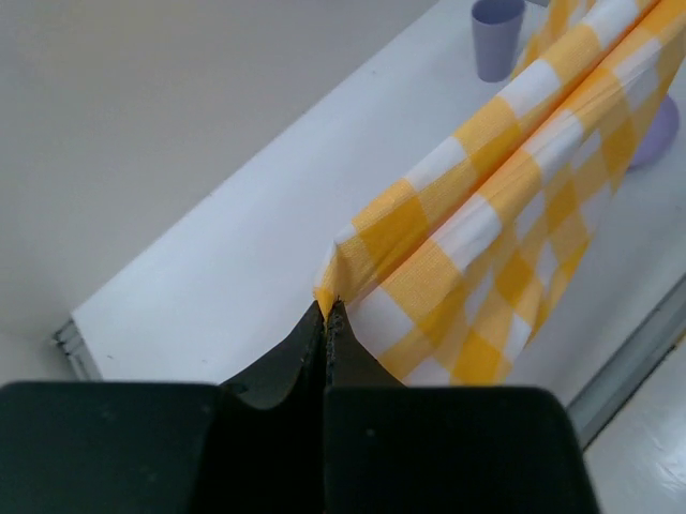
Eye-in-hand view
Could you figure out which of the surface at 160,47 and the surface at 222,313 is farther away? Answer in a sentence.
Of the surface at 160,47 and the surface at 222,313, the more distant from the viewpoint is the surface at 222,313.
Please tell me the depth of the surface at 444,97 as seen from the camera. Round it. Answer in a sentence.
The surface at 444,97 is at a depth of 31 inches.
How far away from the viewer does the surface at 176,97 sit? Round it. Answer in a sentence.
The surface at 176,97 appears at a camera distance of 27 inches.
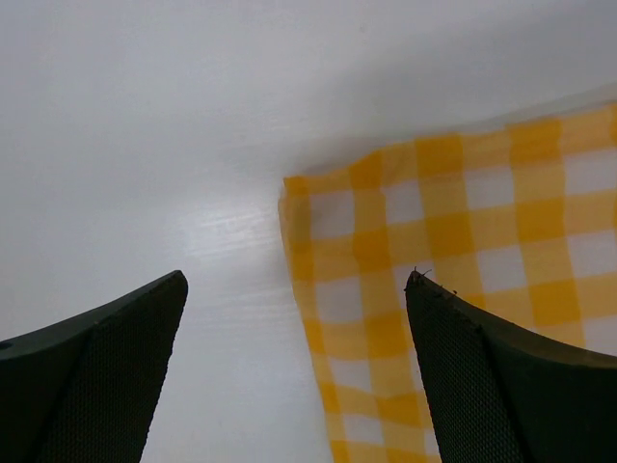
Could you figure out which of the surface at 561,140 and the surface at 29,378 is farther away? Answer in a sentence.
Of the surface at 561,140 and the surface at 29,378, the more distant from the viewpoint is the surface at 561,140.
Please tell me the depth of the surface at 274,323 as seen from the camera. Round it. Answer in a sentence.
The surface at 274,323 is at a depth of 10 inches.
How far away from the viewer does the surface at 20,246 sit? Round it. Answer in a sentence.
The surface at 20,246 appears at a camera distance of 11 inches.
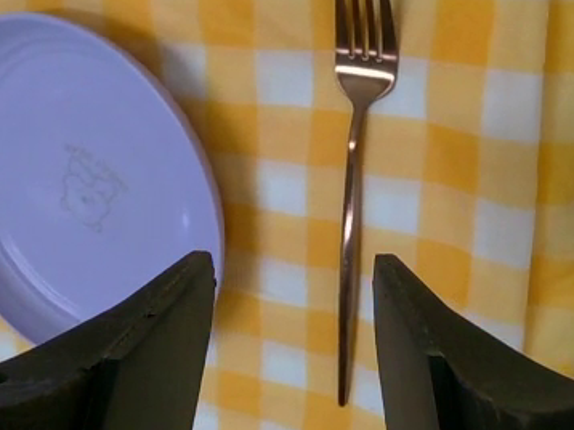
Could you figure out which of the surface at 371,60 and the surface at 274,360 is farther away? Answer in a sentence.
Of the surface at 371,60 and the surface at 274,360, the more distant from the viewpoint is the surface at 274,360.
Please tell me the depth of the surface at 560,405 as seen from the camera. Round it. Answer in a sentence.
The surface at 560,405 is at a depth of 3 inches.
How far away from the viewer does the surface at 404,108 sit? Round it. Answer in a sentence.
The surface at 404,108 appears at a camera distance of 10 inches.
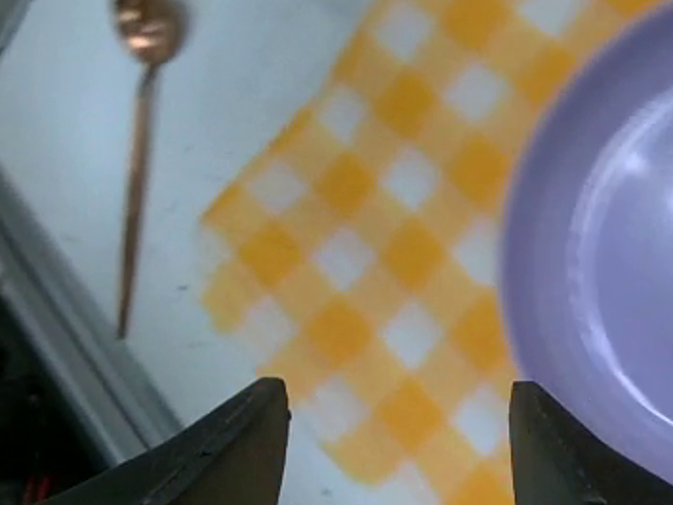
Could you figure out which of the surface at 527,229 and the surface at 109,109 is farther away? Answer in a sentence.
Of the surface at 527,229 and the surface at 109,109, the more distant from the viewpoint is the surface at 109,109.
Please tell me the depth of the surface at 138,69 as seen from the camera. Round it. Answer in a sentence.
The surface at 138,69 is at a depth of 19 inches.
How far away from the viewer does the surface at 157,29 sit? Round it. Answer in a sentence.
The surface at 157,29 appears at a camera distance of 18 inches.
